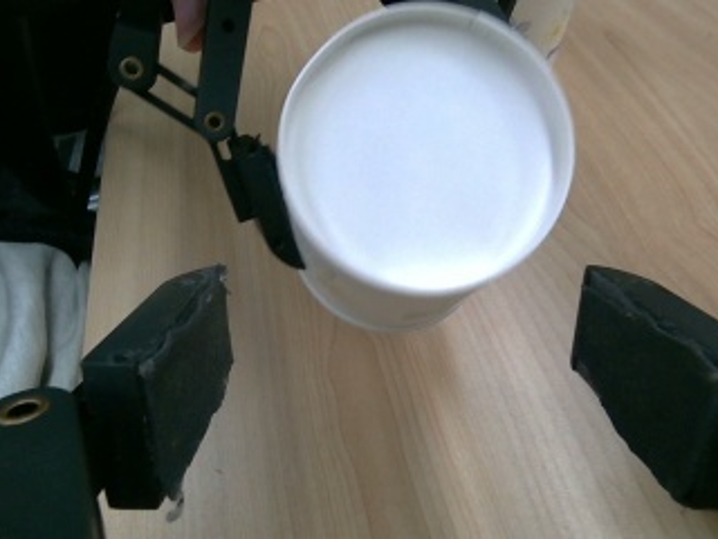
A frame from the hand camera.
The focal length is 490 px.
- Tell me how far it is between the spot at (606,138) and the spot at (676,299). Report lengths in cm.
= 22.5
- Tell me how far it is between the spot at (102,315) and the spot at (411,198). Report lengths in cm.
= 19.5
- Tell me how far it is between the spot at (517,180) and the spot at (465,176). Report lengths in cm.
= 1.3
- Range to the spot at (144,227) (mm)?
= 277
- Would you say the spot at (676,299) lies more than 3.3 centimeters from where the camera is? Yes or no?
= Yes.
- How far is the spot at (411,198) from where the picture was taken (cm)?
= 11.9
